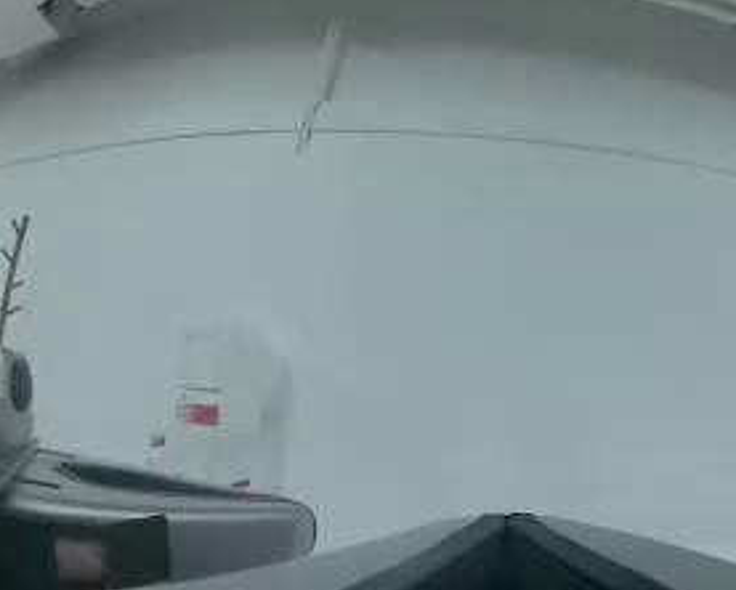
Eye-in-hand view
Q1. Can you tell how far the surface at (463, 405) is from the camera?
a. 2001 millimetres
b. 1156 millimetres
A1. b. 1156 millimetres

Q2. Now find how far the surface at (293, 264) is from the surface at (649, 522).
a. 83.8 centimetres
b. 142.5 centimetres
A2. b. 142.5 centimetres

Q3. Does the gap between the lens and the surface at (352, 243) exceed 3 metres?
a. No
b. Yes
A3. a. No

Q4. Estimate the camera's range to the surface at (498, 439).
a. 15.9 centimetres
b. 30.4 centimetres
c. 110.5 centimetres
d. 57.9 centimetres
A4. c. 110.5 centimetres

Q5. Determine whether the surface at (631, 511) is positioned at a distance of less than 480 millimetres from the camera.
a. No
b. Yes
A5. a. No

